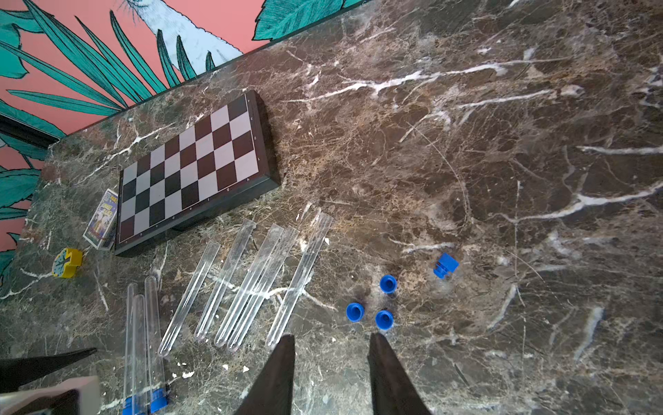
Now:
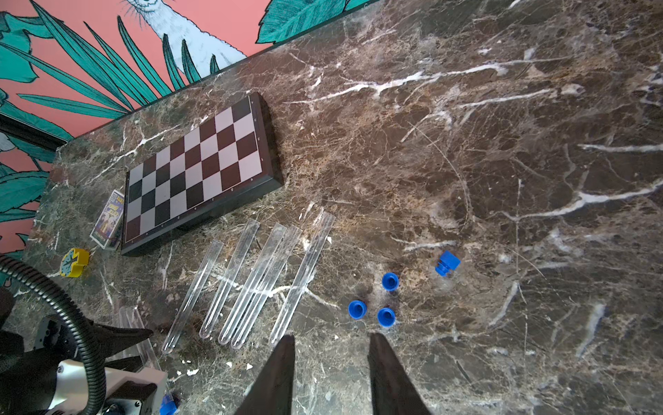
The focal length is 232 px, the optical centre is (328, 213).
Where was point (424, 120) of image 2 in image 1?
[422, 120]
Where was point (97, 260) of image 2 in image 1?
[90, 261]
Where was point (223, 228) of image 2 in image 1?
[219, 229]
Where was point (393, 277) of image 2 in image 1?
[391, 279]
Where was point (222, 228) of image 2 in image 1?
[218, 229]
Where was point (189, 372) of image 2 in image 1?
[184, 375]
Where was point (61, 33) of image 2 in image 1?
[52, 28]
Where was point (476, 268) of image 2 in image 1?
[475, 271]
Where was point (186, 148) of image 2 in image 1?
[182, 147]
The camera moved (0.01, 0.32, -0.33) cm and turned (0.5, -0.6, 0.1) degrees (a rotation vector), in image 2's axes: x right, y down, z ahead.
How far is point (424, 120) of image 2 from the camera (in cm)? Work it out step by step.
Same point in image 1: (422, 120)
Lens distortion: small
Corrected for the turn = (422, 120) rotated by (-0.5, 0.6, -0.1) degrees = (424, 122)
Disparity in y = 122 - 120 = 2 px, too small to triangulate
Depth by eye ≈ 27.0 cm
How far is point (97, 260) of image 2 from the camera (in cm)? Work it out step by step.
Same point in image 1: (90, 261)
Lens distortion: small
Corrected for the turn = (90, 261) rotated by (-0.5, 0.6, -0.1) degrees = (95, 263)
Disparity in y = 263 - 260 = 3 px, too small to triangulate
Depth by eye ≈ 42.2 cm
